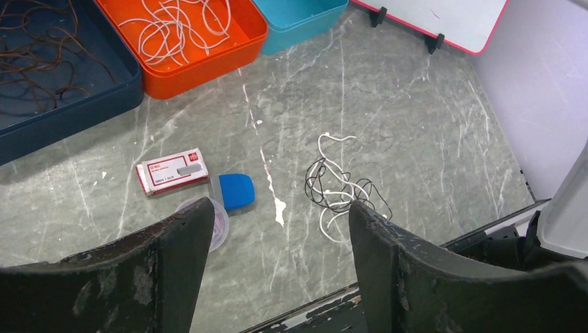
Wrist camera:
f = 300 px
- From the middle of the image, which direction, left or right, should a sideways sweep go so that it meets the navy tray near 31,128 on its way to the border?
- Left.
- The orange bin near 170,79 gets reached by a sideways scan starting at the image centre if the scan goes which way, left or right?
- Left.
